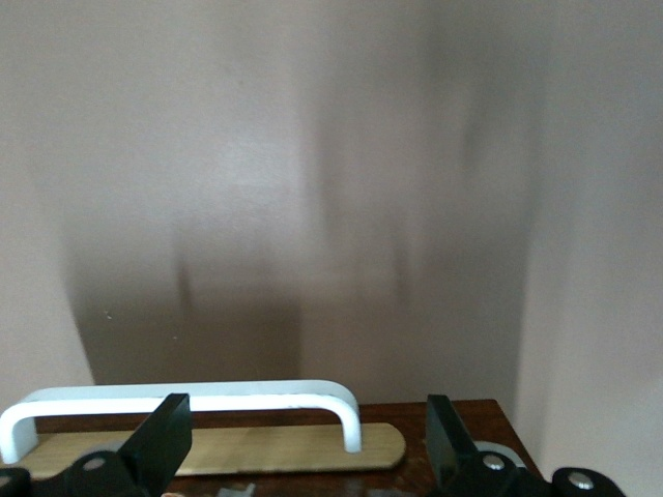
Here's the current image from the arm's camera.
is the handle at (249, 396) behind the surface at (578, 401) depth-wise
A. Yes B. No
B.

Camera distance of the surface at (550, 141)?
A. 4 cm B. 27 cm C. 14 cm D. 7 cm
B.

Find the distance between the surface at (98, 205) and the camera.
A. 19 cm B. 68 cm C. 44 cm D. 29 cm
D.

Work out how far the surface at (128, 65) is from the camera's viewpoint.
A. 26 cm B. 42 cm C. 68 cm D. 110 cm
A.

Give the depth of the surface at (71, 408) relative to the camera.
A. 10 cm B. 18 cm
B.

What's the distance from my viewpoint to the surface at (128, 140)?
A. 17 cm B. 27 cm
B.

Depth to the surface at (133, 88), please.
A. 26 cm B. 17 cm
A.

